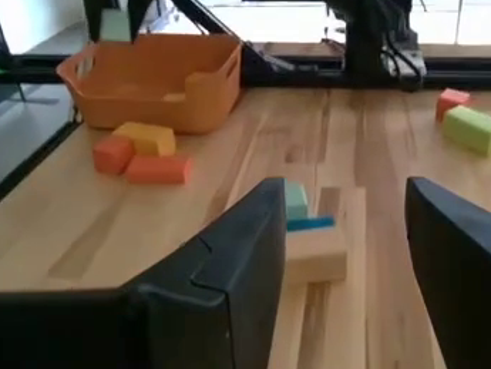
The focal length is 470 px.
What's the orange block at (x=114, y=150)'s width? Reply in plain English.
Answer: Just about 3.9 centimeters.
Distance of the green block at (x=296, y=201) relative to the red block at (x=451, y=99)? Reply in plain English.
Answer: Approximately 25.4 centimeters.
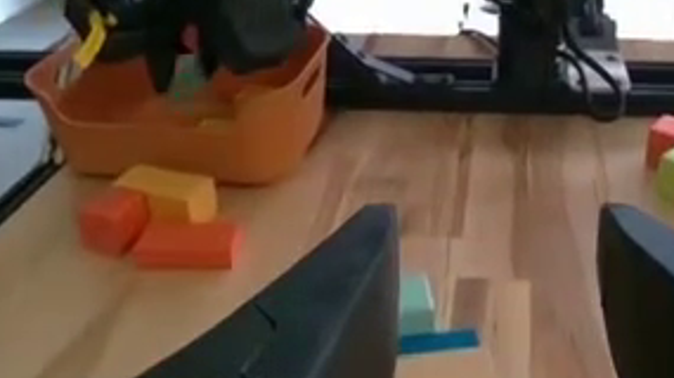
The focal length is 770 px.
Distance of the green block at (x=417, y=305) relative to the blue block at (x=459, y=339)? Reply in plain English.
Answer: Approximately 2.7 centimeters.
